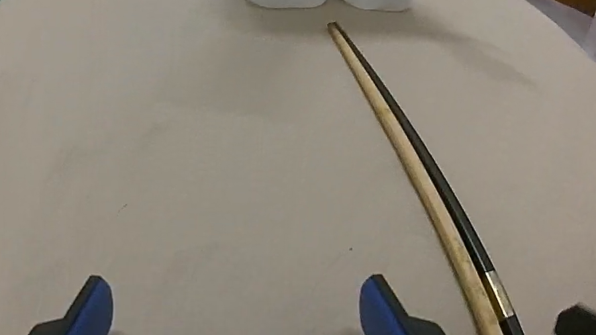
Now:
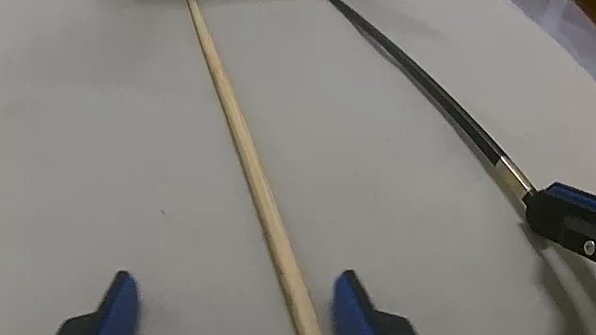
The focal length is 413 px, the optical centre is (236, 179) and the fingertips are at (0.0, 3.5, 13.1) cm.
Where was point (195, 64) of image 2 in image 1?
[349, 101]
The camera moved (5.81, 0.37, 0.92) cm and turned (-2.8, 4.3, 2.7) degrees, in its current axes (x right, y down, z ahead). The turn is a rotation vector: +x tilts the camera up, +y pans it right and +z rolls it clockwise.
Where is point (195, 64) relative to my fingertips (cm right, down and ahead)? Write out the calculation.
Match in image 1: (349, 101)
Lens distortion: small
Without the rotation = (349, 101) rotated by (2.8, -4.3, -2.7) degrees = (313, 77)
Parallax in x = 313 - 195 = 118 px
Pixels from centre = 313 - 236 = 77 px
Depth = (focal length * move right - pixels from centre * move ahead) / parallax = (413 * 5.81 - 77 * 0.92) / 118 = (2399.53 - 70.84) / 118 = 2328.69 / 118 = 19.7 cm
Right of the camera = (x - centre x) * depth / focal length = (195 - 236) * 19.7 / 413 = -2.0 cm
Down from the camera = (y - centre y) * depth / focal length = (64 - 179) * 19.7 / 413 = -5.5 cm
Offset = (right, down, depth) - fingertips = (-2.0, -5.5, 19.7) - (0.0, 3.5, 13.1) = (-2.0, -9.0, 6.6) cm
Is that point where the fingertips would close? no
